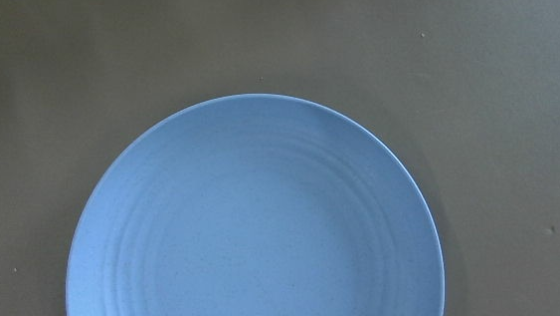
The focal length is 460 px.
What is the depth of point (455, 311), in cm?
30.7
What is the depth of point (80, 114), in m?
0.315
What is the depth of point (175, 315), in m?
0.294
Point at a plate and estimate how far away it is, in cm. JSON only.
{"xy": [255, 241], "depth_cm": 30.5}
